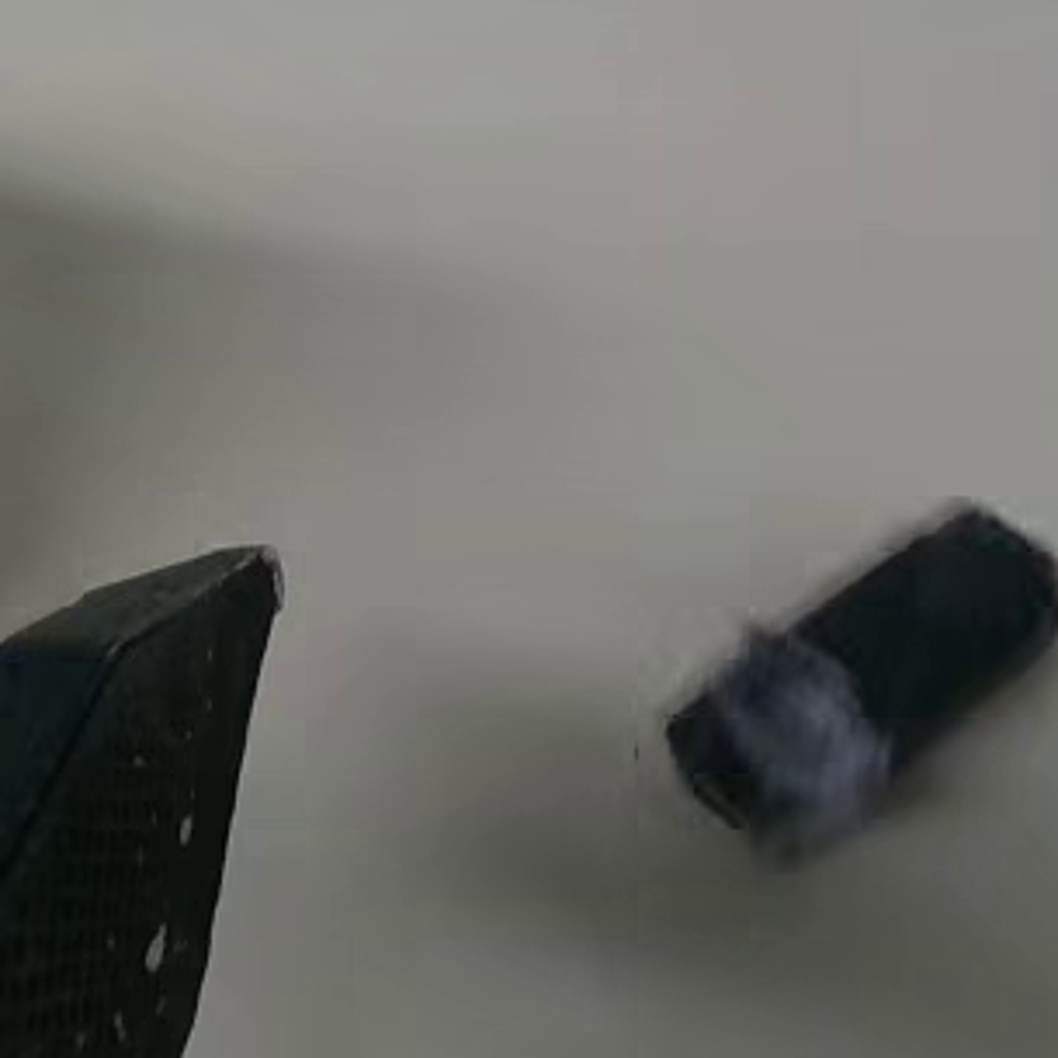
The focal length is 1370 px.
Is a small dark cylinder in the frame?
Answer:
yes
